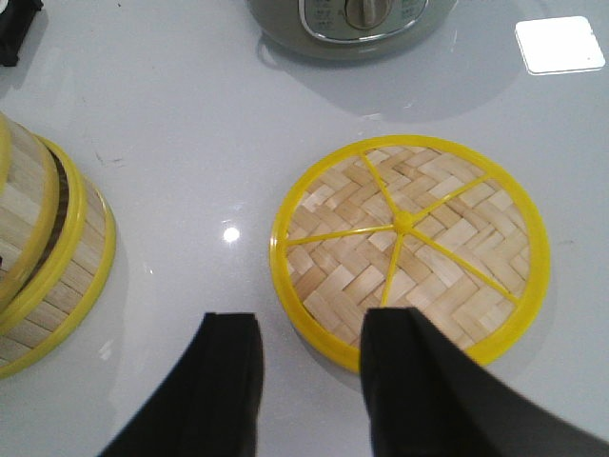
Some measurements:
[request] Compute the depth of point (234, 256) in camera coordinates. Use a full sentence.
[reply] The range from the camera to point (234, 256) is 0.42 m.
[request] How do point (497, 250) and point (47, 89) compare, which is closer to the camera? Use a full sentence.
[reply] Of point (497, 250) and point (47, 89), the one in front from the camera's view is point (497, 250).
[request] How distant is point (372, 337) from point (221, 135)? Use a full sentence.
[reply] Point (221, 135) and point (372, 337) are 0.42 m apart.
[request] How far from the camera would you say point (276, 162) is? Use a full sentence.
[reply] The depth at point (276, 162) is 0.46 m.
